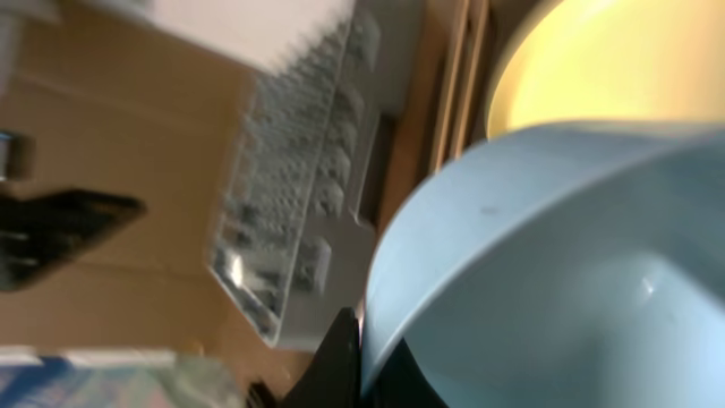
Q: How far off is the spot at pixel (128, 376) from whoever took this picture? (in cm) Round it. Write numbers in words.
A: Ninety centimetres
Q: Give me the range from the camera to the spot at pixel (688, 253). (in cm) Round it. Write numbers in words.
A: Twelve centimetres
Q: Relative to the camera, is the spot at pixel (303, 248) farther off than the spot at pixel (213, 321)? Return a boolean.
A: False
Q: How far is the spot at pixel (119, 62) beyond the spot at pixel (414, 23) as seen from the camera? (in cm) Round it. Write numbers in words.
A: Forty centimetres
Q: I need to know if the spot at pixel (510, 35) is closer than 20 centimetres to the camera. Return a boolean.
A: False
